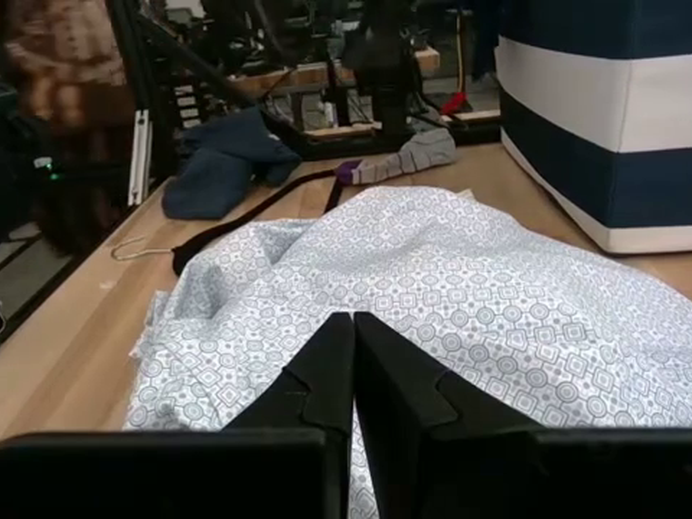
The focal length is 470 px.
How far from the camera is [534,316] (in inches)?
7.58

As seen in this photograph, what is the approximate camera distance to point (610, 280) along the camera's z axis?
0.908 feet

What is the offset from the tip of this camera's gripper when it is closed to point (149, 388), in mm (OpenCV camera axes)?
(-76, 30, 60)

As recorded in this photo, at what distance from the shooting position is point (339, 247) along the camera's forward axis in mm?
288

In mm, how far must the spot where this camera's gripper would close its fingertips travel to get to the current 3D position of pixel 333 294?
114

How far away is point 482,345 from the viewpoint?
0.593ft

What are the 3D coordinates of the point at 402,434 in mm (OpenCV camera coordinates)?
(8, 24, 66)

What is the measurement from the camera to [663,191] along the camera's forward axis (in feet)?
1.188

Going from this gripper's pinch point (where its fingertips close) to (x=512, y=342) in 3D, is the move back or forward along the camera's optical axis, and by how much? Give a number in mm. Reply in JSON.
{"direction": "forward", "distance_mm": 71}

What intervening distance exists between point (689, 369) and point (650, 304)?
1.87 inches

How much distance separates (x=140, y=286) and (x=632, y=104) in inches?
16.80

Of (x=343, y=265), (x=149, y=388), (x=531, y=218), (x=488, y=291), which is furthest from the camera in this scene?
(x=531, y=218)

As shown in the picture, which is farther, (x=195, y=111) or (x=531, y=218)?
(x=195, y=111)

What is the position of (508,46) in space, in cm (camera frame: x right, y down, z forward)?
(17.2, -22.7, 50.9)

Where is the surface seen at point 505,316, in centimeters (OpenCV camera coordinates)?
(6.4, 2.3, 19.3)

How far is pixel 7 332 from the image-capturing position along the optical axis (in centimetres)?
38.6

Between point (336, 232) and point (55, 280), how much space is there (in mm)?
340

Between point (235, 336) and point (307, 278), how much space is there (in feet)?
0.175

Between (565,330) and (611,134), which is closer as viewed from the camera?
(565,330)

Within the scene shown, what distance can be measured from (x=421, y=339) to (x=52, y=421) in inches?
10.17

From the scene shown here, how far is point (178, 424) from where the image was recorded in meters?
0.162

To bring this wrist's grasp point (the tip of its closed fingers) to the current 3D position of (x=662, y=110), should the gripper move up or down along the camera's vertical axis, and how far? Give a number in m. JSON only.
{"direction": "up", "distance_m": 0.119}

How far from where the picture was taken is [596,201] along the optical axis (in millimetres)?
390

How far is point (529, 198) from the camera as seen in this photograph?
1.702 ft

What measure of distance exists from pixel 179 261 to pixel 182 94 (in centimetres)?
35.9

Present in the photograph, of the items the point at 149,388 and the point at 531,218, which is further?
the point at 531,218

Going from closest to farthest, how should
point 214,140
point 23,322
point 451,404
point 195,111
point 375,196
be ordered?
point 451,404 < point 375,196 < point 23,322 < point 214,140 < point 195,111
